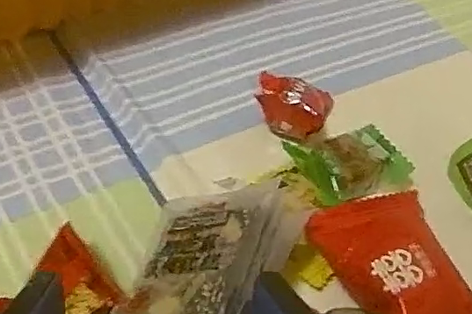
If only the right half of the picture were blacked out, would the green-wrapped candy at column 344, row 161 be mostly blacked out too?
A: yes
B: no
A: yes
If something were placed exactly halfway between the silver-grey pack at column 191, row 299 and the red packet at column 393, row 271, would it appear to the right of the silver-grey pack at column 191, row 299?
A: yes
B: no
A: yes
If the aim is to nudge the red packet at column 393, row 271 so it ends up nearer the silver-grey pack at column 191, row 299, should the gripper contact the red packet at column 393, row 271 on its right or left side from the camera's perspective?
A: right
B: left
A: right
